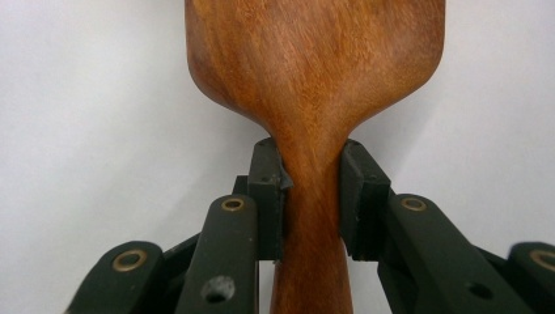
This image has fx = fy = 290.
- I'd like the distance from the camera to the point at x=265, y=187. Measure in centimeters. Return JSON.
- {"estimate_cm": 7.0}
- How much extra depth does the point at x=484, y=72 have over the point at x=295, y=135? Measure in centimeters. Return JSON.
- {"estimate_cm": 6.9}
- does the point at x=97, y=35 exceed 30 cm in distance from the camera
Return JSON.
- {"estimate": false}
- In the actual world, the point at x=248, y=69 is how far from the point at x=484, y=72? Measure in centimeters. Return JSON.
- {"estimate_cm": 13.8}
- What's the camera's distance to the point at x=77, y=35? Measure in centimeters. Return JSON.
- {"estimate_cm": 16.8}
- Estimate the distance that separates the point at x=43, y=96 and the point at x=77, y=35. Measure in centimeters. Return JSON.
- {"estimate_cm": 4.2}
